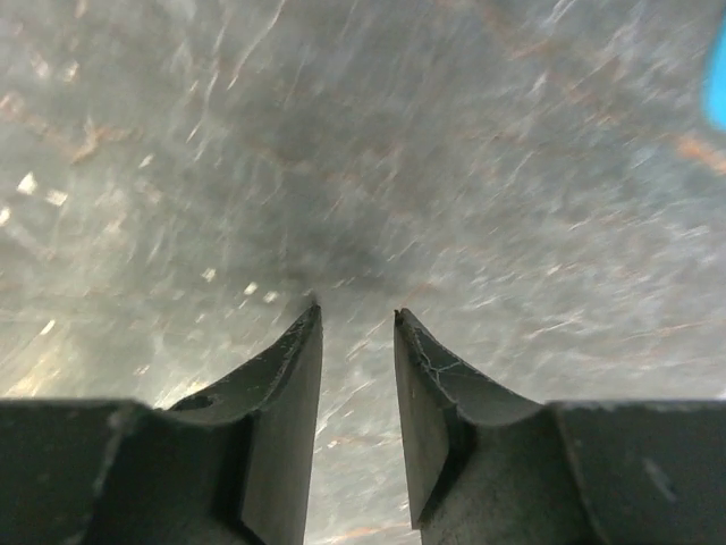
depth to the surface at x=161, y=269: 12.0 cm
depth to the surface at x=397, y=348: 14.1 cm
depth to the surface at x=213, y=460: 4.9 cm
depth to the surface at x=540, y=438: 3.9 cm
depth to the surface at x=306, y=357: 10.4 cm
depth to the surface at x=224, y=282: 13.0 cm
